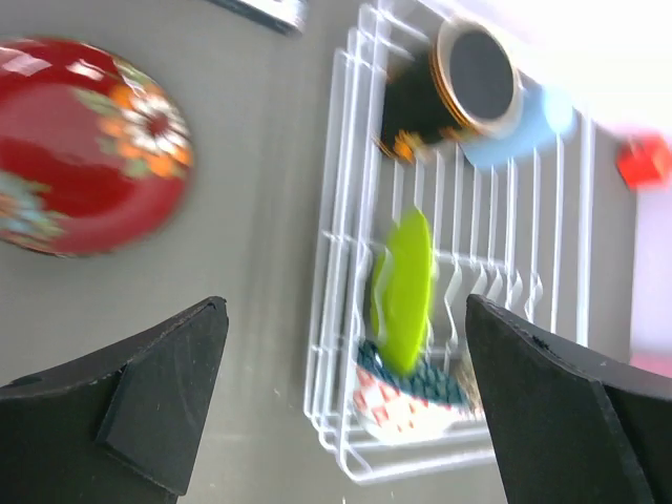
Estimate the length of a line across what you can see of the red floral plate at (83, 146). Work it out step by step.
Actual size ≈ 15.5 cm
Edges: (97, 47), (97, 252)
Size in pixels = 252 - 47 = 205 px
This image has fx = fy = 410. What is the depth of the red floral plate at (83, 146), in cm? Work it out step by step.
Distance from the camera = focal length · actual size / size in pixels = 410 · 15.5 / 205 = 31.0 cm
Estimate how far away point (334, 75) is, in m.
0.433
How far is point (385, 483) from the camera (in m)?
0.446
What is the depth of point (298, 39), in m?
0.415
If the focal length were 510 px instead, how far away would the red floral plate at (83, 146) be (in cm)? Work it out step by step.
Distance from the camera = focal length · actual size / size in pixels = 510 · 15.5 / 205 = 38.6 cm
